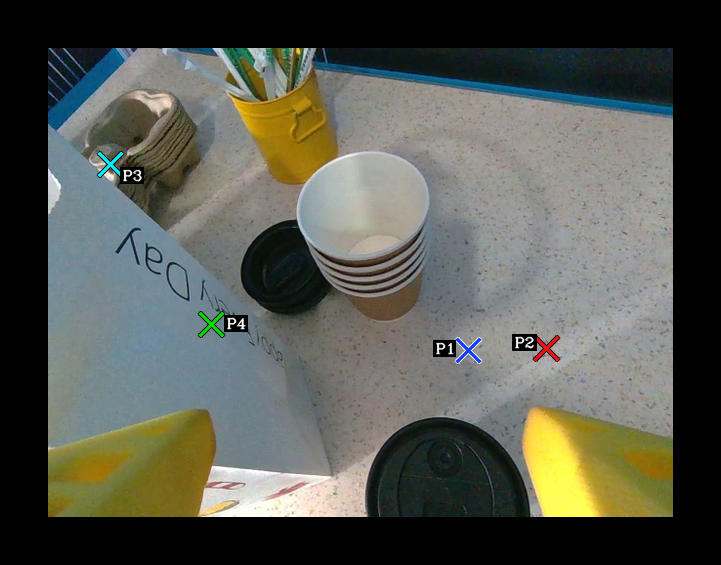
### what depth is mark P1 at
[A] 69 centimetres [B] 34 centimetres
B

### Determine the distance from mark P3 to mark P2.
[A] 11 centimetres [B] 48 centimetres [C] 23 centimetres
B

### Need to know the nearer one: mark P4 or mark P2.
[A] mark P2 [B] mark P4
B

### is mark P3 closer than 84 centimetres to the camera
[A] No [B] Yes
B

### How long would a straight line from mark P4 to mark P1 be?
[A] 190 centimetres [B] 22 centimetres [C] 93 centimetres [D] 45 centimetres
B

